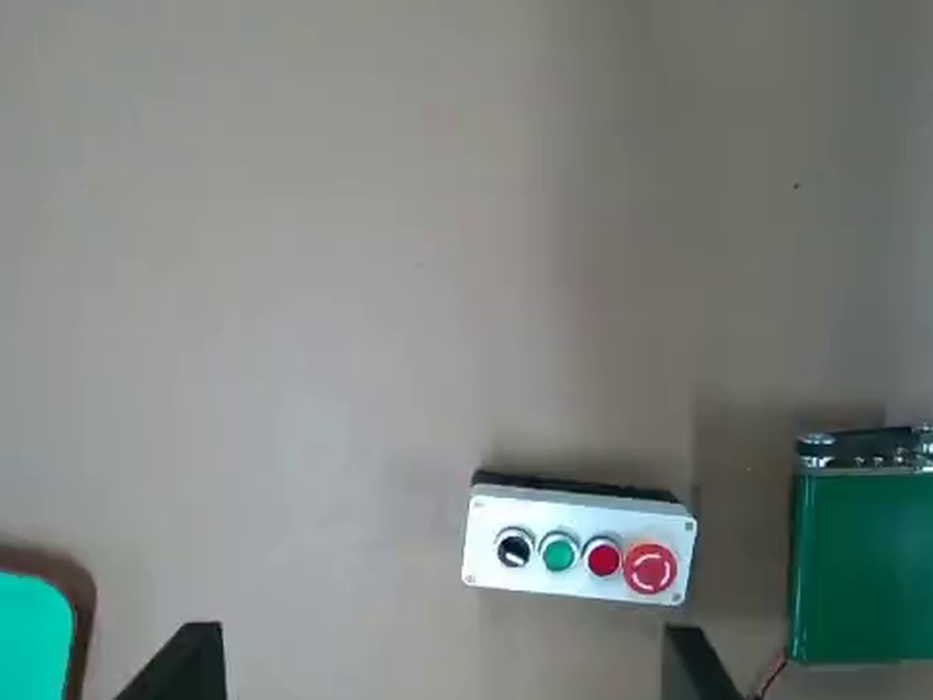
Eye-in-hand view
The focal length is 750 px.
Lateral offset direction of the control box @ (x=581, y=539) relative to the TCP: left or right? To line up with the control box @ (x=581, y=539), the gripper must shift right.
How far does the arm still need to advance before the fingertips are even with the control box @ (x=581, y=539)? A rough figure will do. Depth-wise, along the approach, the control box @ (x=581, y=539) lies in front of the fingers by 39 cm.
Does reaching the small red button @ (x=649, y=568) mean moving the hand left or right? Relative to the end effector, the small red button @ (x=649, y=568) falls on the right.
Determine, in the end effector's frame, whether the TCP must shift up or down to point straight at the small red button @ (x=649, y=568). In gripper coordinates, the vertical direction toward the small red button @ (x=649, y=568) is down.
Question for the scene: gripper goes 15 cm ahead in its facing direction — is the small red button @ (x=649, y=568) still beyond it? Yes.
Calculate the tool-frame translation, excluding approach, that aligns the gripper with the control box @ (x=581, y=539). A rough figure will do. To line the gripper up with the control box @ (x=581, y=539) in its own frame, it should move 7 cm right and 11 cm down.
